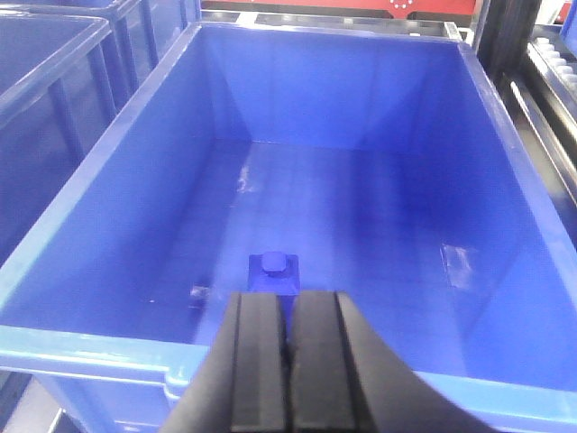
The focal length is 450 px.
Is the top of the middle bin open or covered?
The top of the middle bin is open.
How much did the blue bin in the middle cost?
Can't tell from the photo.
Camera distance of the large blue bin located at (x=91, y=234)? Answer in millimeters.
It's roughly 334 millimeters from the lens.
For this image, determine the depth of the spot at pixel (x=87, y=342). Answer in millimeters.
Close to 238 millimeters.
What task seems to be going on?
Picking up or placing a small blue object in a bin.
